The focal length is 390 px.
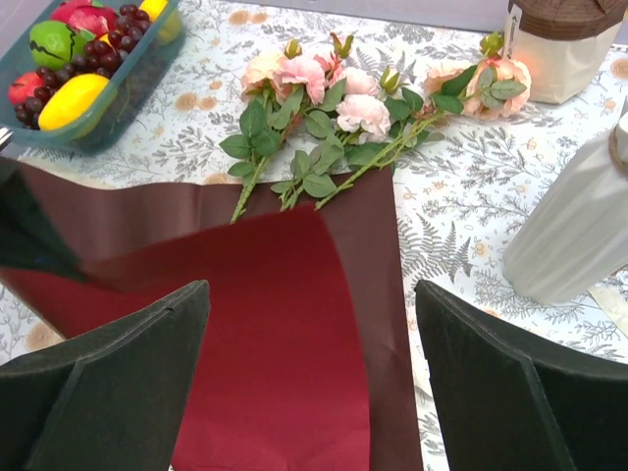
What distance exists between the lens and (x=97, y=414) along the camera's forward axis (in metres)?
0.074

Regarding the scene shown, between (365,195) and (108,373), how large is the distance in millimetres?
435

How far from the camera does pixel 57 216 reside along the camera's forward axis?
50.4 cm

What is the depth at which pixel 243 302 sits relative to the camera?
1.135ft

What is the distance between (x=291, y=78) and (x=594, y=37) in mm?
344

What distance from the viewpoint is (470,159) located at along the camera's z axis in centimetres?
49.3

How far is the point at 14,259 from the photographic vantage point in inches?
10.80

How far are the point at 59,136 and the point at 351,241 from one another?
0.430 m

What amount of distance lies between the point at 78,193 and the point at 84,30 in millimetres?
302

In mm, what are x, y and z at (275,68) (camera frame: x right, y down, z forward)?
(-53, -234, 523)

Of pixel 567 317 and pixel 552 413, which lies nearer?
pixel 552 413

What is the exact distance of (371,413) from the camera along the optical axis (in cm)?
38.8

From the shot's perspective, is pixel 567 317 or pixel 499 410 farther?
pixel 567 317

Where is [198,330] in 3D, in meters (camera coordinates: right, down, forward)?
(-0.041, 0.032, 0.136)

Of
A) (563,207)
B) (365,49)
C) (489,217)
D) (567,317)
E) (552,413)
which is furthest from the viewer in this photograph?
(365,49)

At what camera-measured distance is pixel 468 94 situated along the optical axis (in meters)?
0.486

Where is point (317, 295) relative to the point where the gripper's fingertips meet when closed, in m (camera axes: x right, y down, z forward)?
(0.004, 0.029, 0.182)

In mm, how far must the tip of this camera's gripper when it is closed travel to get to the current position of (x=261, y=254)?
162

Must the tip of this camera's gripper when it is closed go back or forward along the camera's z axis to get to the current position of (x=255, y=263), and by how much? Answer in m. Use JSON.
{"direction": "forward", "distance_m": 0.165}

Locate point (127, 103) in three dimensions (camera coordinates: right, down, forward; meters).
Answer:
(-0.297, -0.216, 0.605)

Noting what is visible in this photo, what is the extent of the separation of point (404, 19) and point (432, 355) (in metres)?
0.645

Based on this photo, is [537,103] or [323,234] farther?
[537,103]

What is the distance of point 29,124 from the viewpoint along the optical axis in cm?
58.9

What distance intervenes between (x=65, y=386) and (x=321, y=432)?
1.079 ft

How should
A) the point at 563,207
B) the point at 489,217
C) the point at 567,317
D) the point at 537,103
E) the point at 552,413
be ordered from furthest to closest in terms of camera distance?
the point at 537,103 → the point at 489,217 → the point at 567,317 → the point at 563,207 → the point at 552,413

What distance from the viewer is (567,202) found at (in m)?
0.275

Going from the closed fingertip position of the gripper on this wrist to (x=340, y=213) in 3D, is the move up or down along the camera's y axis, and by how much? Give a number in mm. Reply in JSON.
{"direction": "up", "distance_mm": 53}
